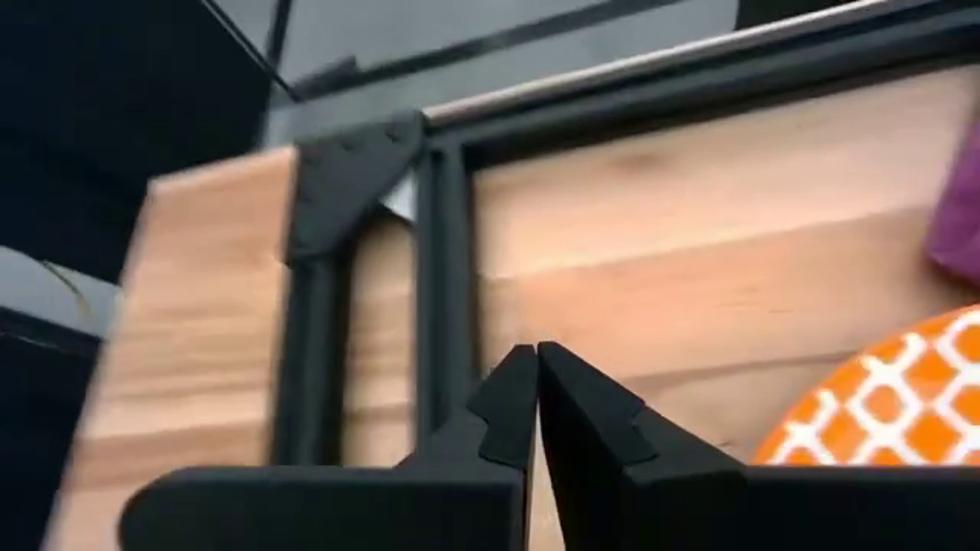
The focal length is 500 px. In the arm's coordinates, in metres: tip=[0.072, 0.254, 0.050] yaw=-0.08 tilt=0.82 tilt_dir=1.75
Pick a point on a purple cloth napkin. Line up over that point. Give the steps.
Purple cloth napkin: at (954, 231)
Spot straight below the gripper: (579, 422)
Offset right in the picture ≈ 0.124 m
Offset up in the picture ≈ 0.052 m
Picture right, in the arm's axes = (cos(yaw), sin(yaw)) = (cos(-0.08), sin(-0.08)) = (0.997, -0.080)
Picture up, in the arm's axes = (-sin(yaw), cos(yaw)) = (0.080, 0.997)
Move = offset right × picture right + offset up × picture up = 0.124 × (0.997, -0.080) + 0.052 × (0.080, 0.997) = (0.128, 0.042) m
Goal = tip + move = (0.072, 0.254) + (0.128, 0.042) = (0.200, 0.296) m
Length of the move = √(0.128² + 0.042²) = 0.135 m
Lined up already (within 0.02 m)? 0.135 ≥ 0.02, so no
